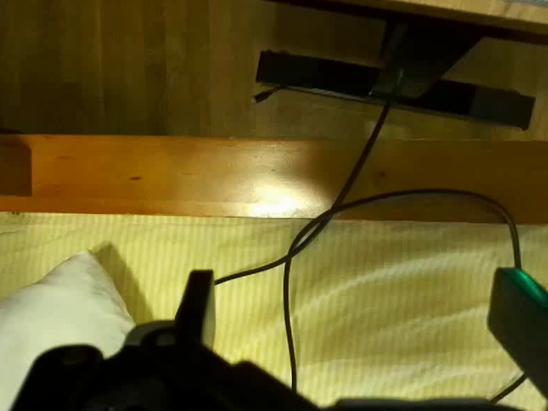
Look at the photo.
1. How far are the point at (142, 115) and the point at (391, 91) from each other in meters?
0.64
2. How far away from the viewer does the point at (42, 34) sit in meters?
1.39
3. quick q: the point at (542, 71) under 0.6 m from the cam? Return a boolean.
false
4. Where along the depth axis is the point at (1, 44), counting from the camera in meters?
1.40
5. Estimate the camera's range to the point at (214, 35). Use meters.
1.34
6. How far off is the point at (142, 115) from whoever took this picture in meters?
1.37
